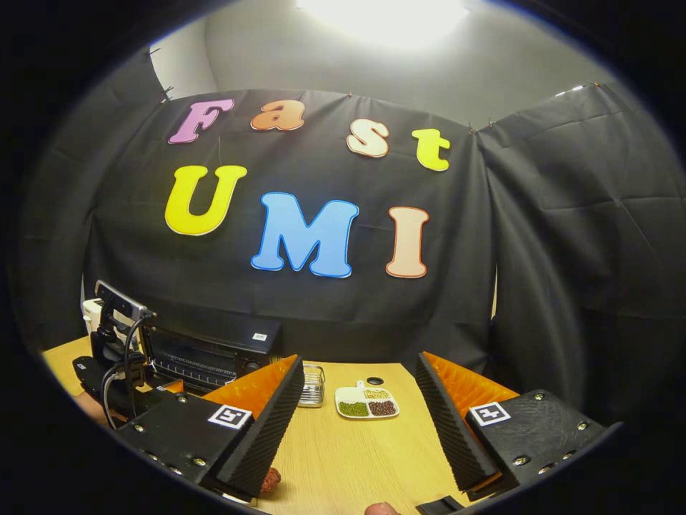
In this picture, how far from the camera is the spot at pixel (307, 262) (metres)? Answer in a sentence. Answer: Measured from the camera, the spot at pixel (307, 262) is 0.769 metres away.
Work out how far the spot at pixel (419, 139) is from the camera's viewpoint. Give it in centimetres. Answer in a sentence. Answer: The range from the camera to the spot at pixel (419, 139) is 90.3 centimetres.
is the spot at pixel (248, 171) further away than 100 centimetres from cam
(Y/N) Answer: N
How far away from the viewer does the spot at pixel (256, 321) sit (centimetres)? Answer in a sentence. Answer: In camera coordinates, the spot at pixel (256, 321) has a depth of 57.3 centimetres.
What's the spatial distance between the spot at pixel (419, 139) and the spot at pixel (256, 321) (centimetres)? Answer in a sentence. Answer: The distance from the spot at pixel (419, 139) to the spot at pixel (256, 321) is 106.4 centimetres.
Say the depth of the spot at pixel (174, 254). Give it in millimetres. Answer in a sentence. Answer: The spot at pixel (174, 254) appears at a camera distance of 692 millimetres.
